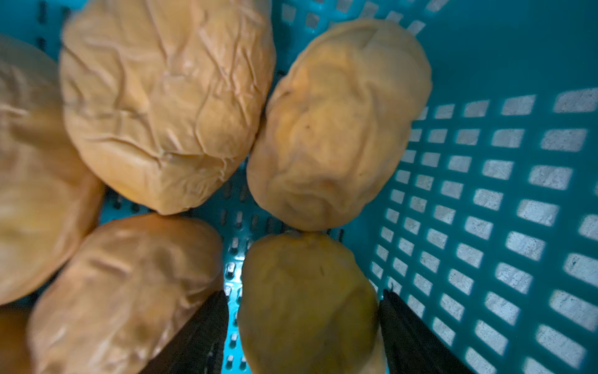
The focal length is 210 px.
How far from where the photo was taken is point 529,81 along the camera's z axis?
6.8cm

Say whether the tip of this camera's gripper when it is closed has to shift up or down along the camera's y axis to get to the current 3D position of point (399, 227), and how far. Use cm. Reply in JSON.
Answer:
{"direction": "up", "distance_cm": 3.0}

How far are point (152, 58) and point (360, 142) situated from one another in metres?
0.068

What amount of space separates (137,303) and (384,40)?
121 mm

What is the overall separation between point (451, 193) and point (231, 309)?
0.441ft

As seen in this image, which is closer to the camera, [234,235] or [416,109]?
[416,109]

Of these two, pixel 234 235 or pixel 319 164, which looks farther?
pixel 234 235

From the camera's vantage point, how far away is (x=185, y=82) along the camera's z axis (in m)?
0.065

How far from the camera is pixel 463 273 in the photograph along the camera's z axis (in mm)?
80

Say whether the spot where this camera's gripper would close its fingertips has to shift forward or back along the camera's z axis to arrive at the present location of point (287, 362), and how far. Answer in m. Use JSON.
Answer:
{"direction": "back", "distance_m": 0.026}

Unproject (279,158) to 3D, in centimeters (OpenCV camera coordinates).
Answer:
(-0.9, -1.0, 7.9)

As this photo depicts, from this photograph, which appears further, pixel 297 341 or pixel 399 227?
pixel 399 227

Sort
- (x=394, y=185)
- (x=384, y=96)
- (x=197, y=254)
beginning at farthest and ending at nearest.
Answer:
(x=394, y=185) > (x=197, y=254) > (x=384, y=96)

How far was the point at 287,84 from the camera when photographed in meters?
0.078

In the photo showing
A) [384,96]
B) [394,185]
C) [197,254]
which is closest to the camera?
[384,96]

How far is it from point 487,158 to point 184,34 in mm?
109

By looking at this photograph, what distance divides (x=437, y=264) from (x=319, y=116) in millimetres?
77

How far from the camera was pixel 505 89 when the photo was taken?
73 mm

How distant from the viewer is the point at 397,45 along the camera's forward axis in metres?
0.071

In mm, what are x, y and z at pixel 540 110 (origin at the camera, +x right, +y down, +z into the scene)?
(73, -22, 65)

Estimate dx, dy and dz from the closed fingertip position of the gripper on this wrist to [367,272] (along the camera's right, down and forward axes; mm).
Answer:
(38, -1, 34)

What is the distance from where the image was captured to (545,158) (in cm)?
6.2

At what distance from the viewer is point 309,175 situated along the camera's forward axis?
0.246 ft

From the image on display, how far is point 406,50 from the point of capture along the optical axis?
7.2 centimetres

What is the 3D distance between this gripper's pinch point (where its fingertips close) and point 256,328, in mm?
26

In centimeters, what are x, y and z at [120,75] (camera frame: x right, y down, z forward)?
(-5.4, -3.0, 6.1)

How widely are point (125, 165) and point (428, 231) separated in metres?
0.119
